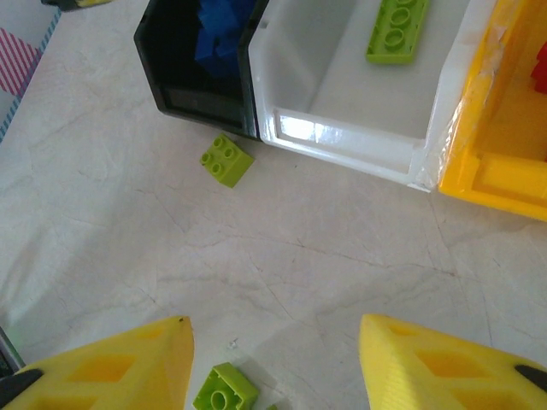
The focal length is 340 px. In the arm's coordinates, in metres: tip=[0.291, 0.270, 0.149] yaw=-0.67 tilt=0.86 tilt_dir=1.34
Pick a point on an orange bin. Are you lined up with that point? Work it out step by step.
Orange bin: pixel (496, 184)
Going straight down, the gripper lands at: (371, 319)
Error right in the picture ≈ 0.073 m
Error up in the picture ≈ 0.061 m
Picture right, in the arm's axes = (cos(yaw), sin(yaw)) = (cos(-0.67), sin(-0.67)) = (0.784, -0.621)
Picture up, in the arm's axes = (-sin(yaw), cos(yaw)) = (0.621, 0.784)
Move = error right × picture right + error up × picture up = 0.073 × (0.784, -0.621) + 0.061 × (0.621, 0.784) = (0.095, 0.002) m
Goal = tip + move = (0.291, 0.270) + (0.095, 0.002) = (0.386, 0.272) m
Distance to move = √(0.095² + 0.002²) = 0.095 m
Lined up (within 0.02 m)? 0.095 ≥ 0.02, so no
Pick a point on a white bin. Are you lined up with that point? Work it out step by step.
White bin: pixel (342, 137)
Going straight down, the gripper lands at: (371, 319)
Error right in the picture ≈ 0.001 m
Error up in the picture ≈ 0.104 m
Picture right, in the arm's axes = (cos(yaw), sin(yaw)) = (cos(-0.67), sin(-0.67)) = (0.784, -0.621)
Picture up, in the arm's axes = (-sin(yaw), cos(yaw)) = (0.621, 0.784)
Move = error right × picture right + error up × picture up = 0.001 × (0.784, -0.621) + 0.104 × (0.621, 0.784) = (0.065, 0.081) m
Goal = tip + move = (0.291, 0.270) + (0.065, 0.081) = (0.356, 0.351) m
Distance to move = √(0.065² + 0.081²) = 0.104 m
Lined up (within 0.02 m)? 0.104 ≥ 0.02, so no
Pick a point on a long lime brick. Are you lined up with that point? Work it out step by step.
Long lime brick: pixel (397, 30)
Going straight down, the gripper lands at: (371, 319)
Error right in the picture ≈ 0.040 m
Error up in the picture ≈ 0.188 m
Picture right, in the arm's axes = (cos(yaw), sin(yaw)) = (cos(-0.67), sin(-0.67)) = (0.784, -0.621)
Picture up, in the arm's axes = (-sin(yaw), cos(yaw)) = (0.621, 0.784)
Move = error right × picture right + error up × picture up = 0.040 × (0.784, -0.621) + 0.188 × (0.621, 0.784) = (0.148, 0.123) m
Goal = tip + move = (0.291, 0.270) + (0.148, 0.123) = (0.439, 0.393) m
Distance to move = √(0.148² + 0.123²) = 0.192 m
Lined up (within 0.02 m)? 0.192 ≥ 0.02, so no
